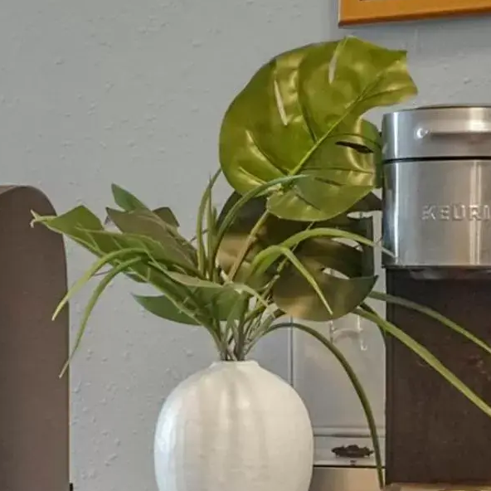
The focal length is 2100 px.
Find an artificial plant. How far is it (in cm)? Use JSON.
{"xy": [272, 219], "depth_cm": 156.4}
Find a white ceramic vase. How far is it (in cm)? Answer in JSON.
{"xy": [233, 454], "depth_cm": 149.4}
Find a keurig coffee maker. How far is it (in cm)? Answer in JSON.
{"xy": [488, 295], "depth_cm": 152.0}
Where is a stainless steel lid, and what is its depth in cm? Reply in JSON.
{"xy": [464, 133], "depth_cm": 145.4}
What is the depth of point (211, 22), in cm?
193.5
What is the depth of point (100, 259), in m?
1.504
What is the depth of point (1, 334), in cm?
181.9
